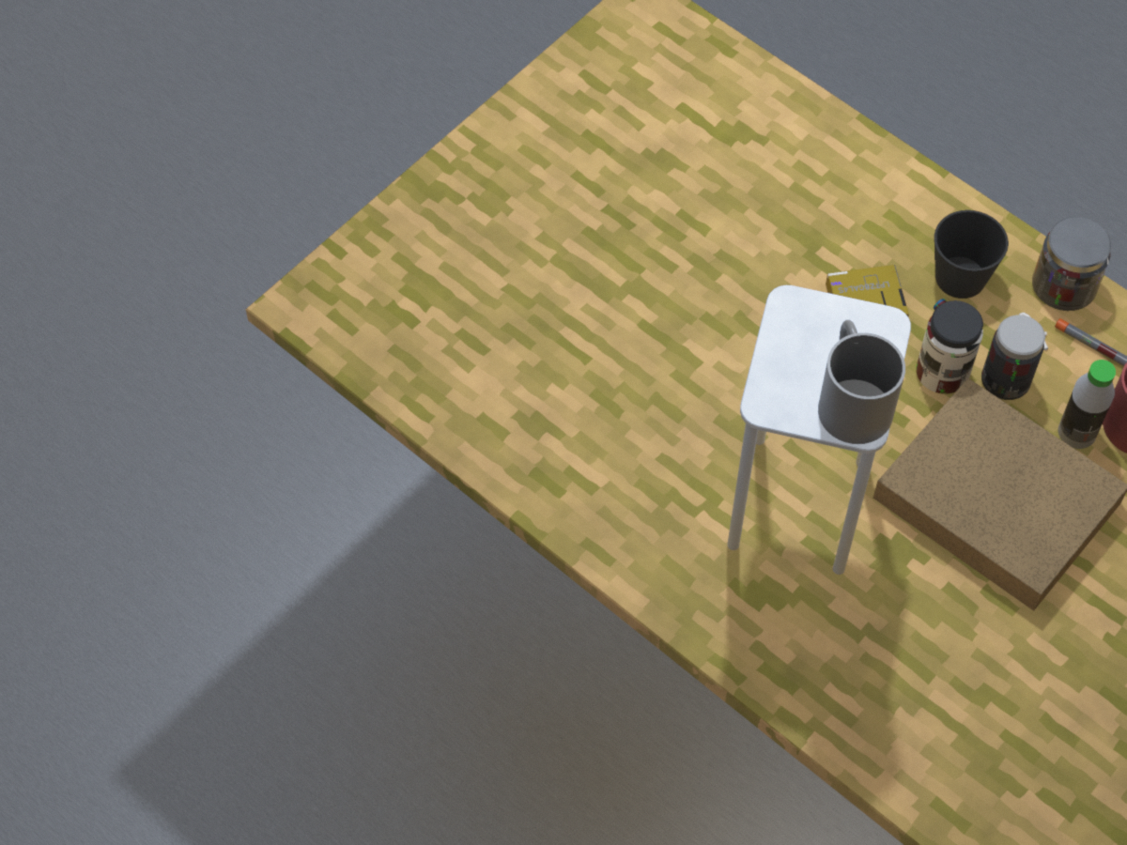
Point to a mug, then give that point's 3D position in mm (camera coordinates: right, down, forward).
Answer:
[860, 386], at (314, -38, 2296)

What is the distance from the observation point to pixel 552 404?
264.9cm

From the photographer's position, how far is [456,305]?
272.1cm

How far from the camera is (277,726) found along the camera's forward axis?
131.57 inches

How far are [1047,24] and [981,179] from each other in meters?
0.392

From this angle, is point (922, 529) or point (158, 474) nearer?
point (922, 529)

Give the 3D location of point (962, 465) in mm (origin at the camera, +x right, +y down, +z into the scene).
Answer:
(469, 50, 2557)

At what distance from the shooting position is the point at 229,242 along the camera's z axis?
12.464 feet

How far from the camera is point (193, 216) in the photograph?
12.556 feet

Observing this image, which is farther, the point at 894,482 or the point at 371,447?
the point at 371,447

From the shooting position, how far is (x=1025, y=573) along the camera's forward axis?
2.486 meters

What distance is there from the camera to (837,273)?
2717mm

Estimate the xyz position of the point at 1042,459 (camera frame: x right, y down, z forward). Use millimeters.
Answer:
(564, 44, 2562)

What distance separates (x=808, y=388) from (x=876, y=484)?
11.79 inches

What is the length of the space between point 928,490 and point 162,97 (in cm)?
195.2

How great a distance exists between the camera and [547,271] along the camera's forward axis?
2.747 metres

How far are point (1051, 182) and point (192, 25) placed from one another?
1600mm

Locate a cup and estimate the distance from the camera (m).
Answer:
(967, 252), 2.748 m

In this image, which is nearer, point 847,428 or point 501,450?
point 847,428
